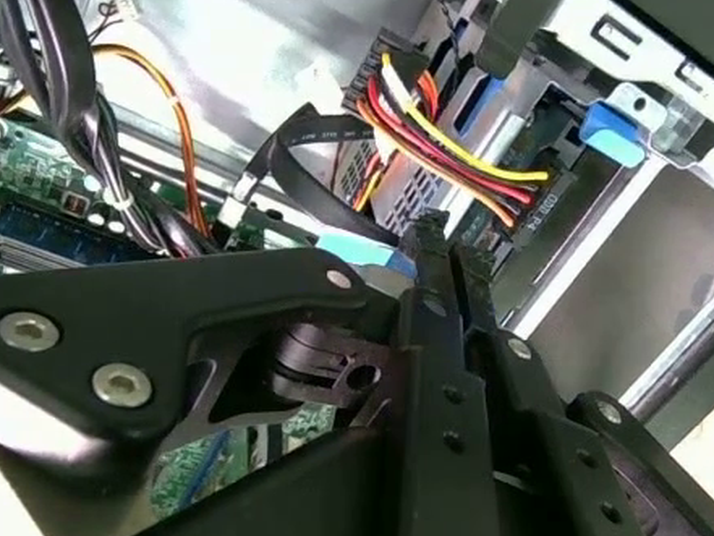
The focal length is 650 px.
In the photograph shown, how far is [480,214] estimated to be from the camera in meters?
0.182

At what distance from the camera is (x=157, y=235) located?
25.5 cm

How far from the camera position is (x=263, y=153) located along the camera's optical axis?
262 millimetres

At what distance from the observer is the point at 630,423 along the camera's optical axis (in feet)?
0.371

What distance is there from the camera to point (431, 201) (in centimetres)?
20.1

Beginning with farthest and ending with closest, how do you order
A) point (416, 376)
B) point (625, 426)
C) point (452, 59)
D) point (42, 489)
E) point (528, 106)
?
point (452, 59)
point (528, 106)
point (625, 426)
point (416, 376)
point (42, 489)

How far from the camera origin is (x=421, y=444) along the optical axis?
3.07 inches

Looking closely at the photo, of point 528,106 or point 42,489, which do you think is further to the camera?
point 528,106

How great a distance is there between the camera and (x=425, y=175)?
212mm

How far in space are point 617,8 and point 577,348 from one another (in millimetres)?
154

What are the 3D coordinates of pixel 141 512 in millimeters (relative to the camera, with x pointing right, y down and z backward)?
(-24, 27, -70)

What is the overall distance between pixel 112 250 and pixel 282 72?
113 millimetres

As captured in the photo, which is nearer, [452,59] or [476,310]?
[476,310]

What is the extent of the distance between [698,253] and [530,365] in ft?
0.409

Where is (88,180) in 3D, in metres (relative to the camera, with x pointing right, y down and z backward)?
(-0.119, -0.039, -0.294)

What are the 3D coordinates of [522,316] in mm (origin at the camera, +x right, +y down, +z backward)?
(51, 15, -194)

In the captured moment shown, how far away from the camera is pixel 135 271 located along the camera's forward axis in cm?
9.0

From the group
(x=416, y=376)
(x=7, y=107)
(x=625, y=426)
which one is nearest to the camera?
(x=416, y=376)

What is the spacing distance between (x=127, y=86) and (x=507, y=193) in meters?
0.198

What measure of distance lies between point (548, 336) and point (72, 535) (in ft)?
0.805

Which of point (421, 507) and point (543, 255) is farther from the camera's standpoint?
point (543, 255)

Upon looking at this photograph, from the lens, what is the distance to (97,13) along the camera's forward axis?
27.5 cm

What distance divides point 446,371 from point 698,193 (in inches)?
6.79
